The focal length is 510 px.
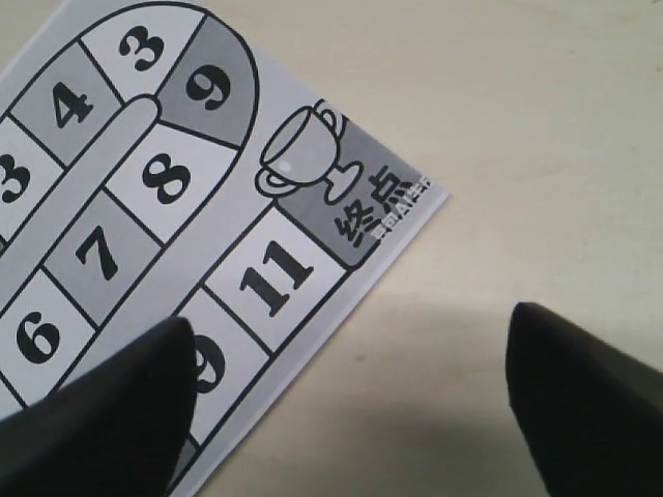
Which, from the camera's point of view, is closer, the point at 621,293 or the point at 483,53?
the point at 621,293

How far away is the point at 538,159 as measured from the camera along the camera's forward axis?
0.635 feet

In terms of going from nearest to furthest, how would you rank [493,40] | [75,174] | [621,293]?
[621,293] → [493,40] → [75,174]

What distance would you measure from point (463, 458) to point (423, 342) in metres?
0.041

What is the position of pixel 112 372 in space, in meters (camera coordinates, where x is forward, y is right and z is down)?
(0.086, -0.037, 0.024)

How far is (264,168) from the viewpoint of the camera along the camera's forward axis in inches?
8.61

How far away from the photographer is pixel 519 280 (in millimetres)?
187

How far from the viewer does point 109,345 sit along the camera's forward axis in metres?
0.220

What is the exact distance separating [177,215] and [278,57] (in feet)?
0.272

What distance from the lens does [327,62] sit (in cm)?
22.1

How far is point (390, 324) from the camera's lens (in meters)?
0.195

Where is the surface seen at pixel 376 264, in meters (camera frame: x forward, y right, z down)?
(0.200, 0.018, 0.014)

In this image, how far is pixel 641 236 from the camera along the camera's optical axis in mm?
181

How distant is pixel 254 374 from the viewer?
203 millimetres

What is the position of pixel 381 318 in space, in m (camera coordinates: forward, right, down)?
(0.196, 0.020, 0.034)

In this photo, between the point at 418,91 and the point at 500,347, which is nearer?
the point at 500,347

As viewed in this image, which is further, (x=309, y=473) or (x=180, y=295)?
(x=180, y=295)

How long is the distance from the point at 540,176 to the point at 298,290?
10.2cm

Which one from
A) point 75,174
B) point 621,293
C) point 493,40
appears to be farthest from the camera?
point 75,174

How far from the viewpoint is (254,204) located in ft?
0.711

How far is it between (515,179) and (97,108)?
0.190 m

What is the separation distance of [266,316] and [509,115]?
124 millimetres

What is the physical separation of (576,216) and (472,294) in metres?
0.047
